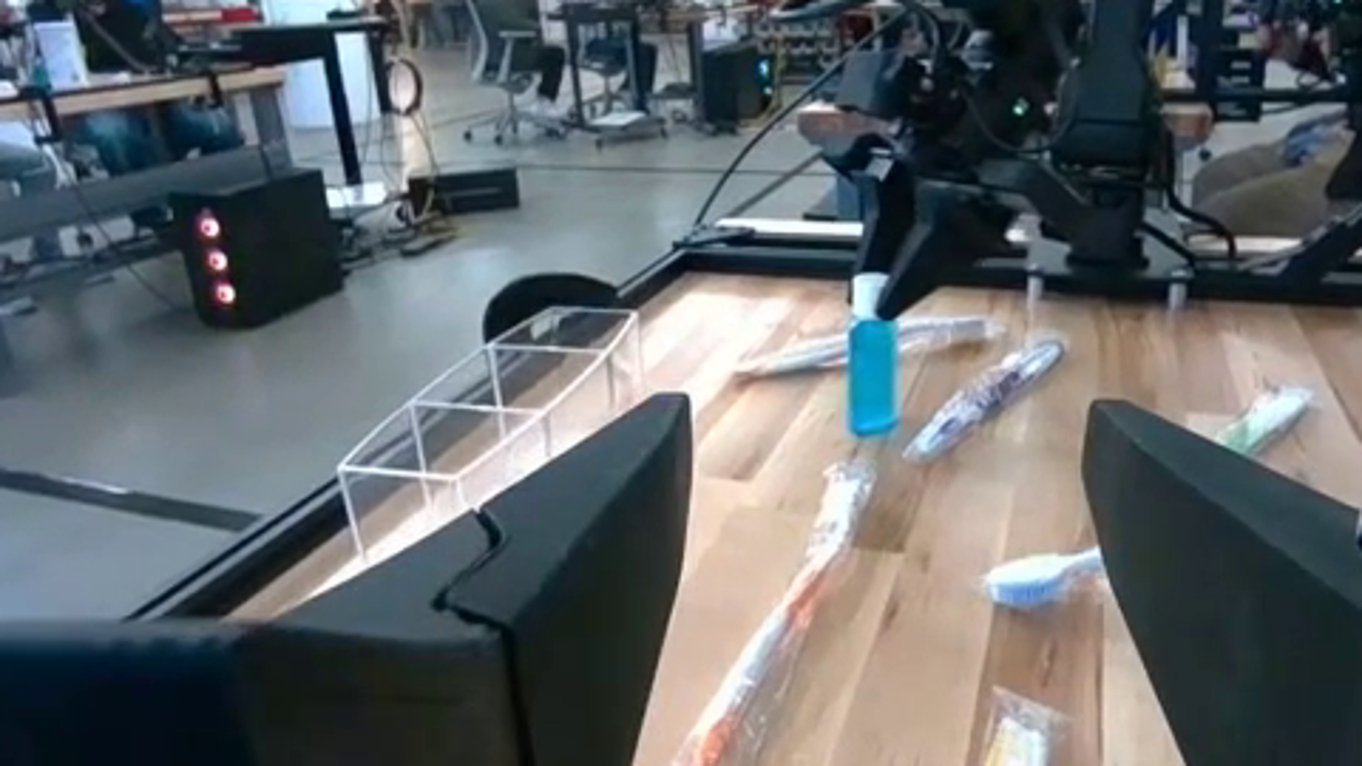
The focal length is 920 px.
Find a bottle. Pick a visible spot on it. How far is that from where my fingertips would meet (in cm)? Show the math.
Where the fingertips would meet: at (903, 456), depth: about 11.0 cm
Bottle: at (872, 330), depth: about 50.9 cm
Ahead = object depth - fingertip depth = 50.9 - 11.0 = 39.9 cm
Right of the fingertips: about 2.0 cm
Down from the fingertips: about 0.0 cm
Distance = sqrt(ahead^2 + right^2 + down^2) = sqrt(39.9^2 + 2.0^2 + 0.0^2) = 40.0 cm
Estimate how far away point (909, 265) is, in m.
0.495
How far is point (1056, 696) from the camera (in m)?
0.336
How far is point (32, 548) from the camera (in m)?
1.999
